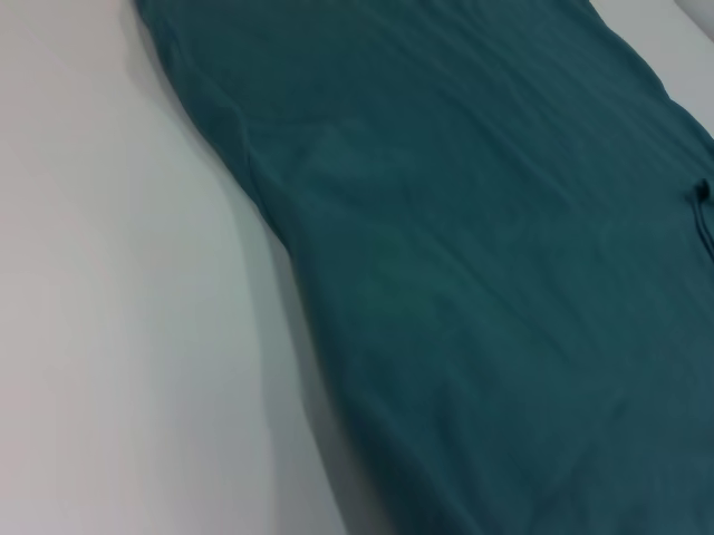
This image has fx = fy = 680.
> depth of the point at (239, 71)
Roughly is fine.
13 inches.
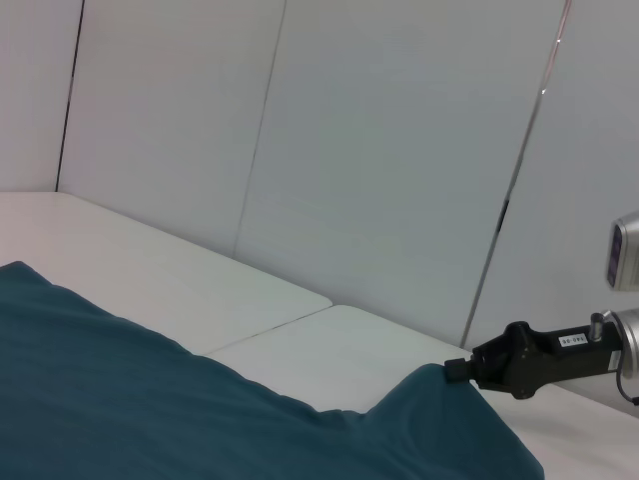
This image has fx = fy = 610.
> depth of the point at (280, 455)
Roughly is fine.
18 inches.
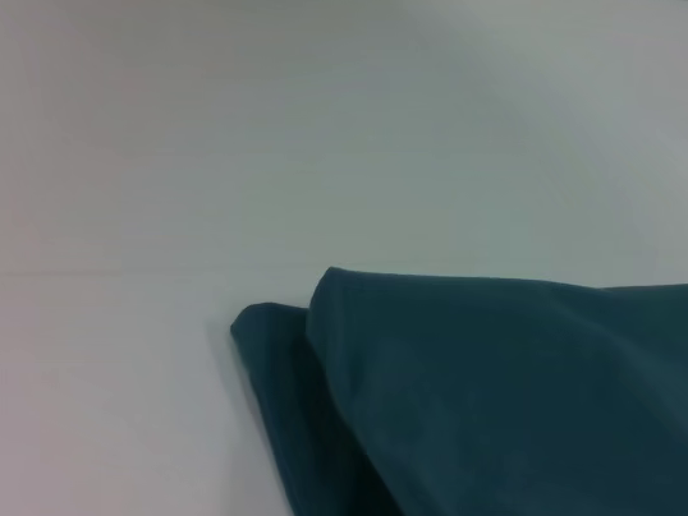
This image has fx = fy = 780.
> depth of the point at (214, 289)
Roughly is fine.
14 inches.
